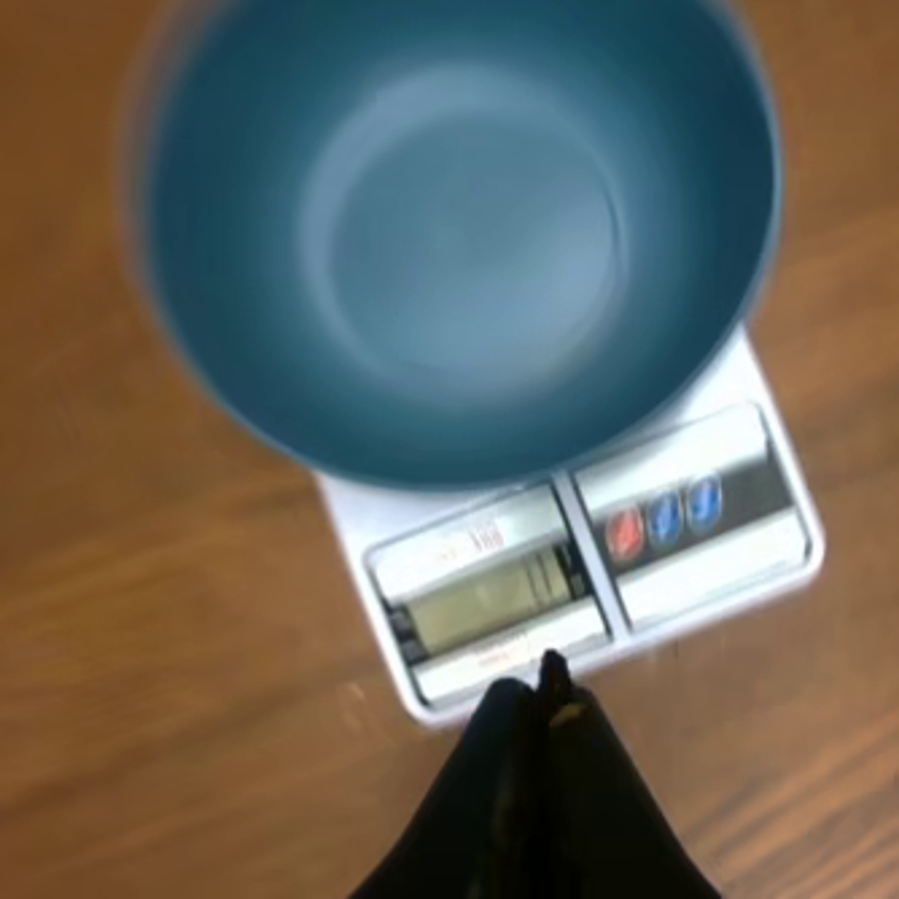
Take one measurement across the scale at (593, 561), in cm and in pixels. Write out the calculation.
Physical size ≈ 15.1 cm
Edges: (364, 608), (789, 449)
Apparent size = sqrt((789 - 364)^2 + (608 - 449)^2) = 454 px
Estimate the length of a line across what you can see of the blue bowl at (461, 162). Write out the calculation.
Physical size ≈ 16.4 cm
Edges: (138, 208), (779, 208)
Apparent size = 779 - 138 = 641 px
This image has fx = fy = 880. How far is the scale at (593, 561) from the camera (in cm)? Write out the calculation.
Depth = focal length * physical size / apparent size = 880 * 15.1 / 454 = 29.3 cm
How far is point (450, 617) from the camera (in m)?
0.289
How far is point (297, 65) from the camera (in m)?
0.263
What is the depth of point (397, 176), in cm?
28.7
